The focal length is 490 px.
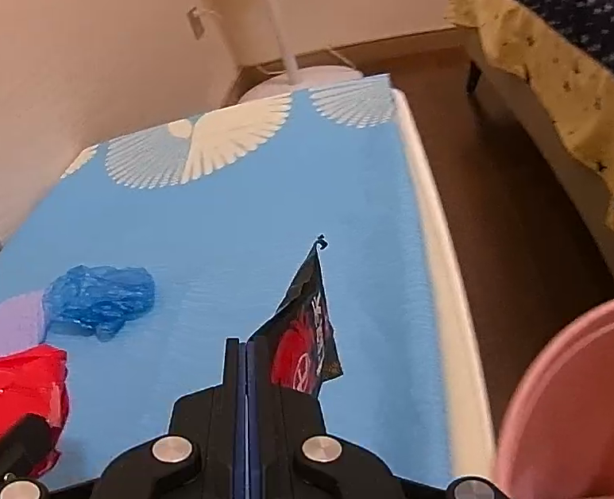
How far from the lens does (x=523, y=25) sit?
65.7 cm

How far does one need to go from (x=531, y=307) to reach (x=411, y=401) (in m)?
0.562

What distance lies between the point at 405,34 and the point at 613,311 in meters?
1.439

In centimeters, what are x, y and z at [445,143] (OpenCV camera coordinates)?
(33.5, -25.0, 112.2)

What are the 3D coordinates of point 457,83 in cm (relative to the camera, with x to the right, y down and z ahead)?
(44.7, -47.1, 131.3)

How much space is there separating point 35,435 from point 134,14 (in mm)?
957

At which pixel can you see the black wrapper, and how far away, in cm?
[307, 342], 15.7 cm

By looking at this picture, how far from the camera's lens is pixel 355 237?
0.370 m

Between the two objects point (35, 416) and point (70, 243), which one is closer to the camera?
point (35, 416)

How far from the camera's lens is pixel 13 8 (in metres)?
0.525

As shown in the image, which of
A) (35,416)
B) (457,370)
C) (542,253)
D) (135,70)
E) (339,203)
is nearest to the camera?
(35,416)

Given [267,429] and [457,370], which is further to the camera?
[457,370]

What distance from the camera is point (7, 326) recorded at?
37.5cm

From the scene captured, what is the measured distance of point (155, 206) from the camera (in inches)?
19.41

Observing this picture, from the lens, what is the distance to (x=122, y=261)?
42.7 cm

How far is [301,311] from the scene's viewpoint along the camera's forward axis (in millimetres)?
155

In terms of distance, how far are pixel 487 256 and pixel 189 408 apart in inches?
31.80

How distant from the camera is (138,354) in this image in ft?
1.092
